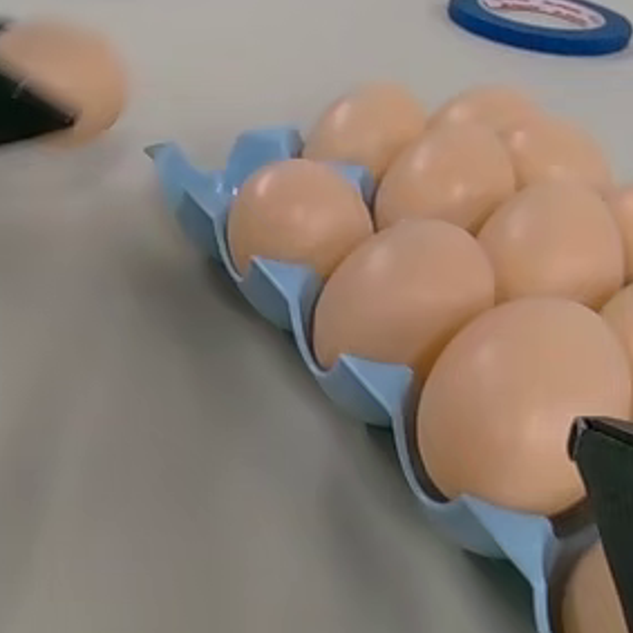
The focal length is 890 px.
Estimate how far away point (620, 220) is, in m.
0.26
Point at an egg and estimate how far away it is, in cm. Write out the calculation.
Location: (540, 363)
Edge pixels: (472, 495), (578, 304)
Size in pixels = √((578 - 472)² + (495 - 304)²) = 218 px
Physical size ≈ 5.0 cm
Depth = focal length × physical size / size in pixels = 890 × 5.0 / 218 = 20.4 cm
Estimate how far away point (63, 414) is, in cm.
23.7
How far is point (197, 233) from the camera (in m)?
0.29
